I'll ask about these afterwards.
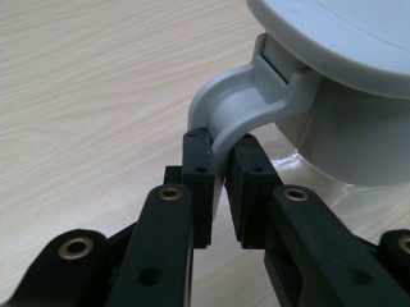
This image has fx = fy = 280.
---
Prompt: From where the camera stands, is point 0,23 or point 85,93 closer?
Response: point 85,93

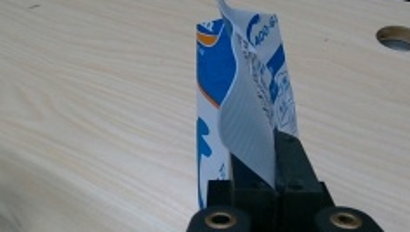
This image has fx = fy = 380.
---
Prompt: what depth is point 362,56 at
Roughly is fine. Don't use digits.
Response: thirty-eight centimetres

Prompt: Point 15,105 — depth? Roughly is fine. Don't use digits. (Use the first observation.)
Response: twenty-one centimetres

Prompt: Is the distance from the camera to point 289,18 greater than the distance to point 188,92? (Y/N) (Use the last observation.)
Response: Y

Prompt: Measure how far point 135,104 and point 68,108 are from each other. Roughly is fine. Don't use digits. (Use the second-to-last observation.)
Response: five centimetres

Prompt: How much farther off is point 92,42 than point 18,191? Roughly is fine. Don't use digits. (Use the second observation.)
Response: fourteen centimetres

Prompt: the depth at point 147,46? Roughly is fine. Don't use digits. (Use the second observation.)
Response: forty-three centimetres

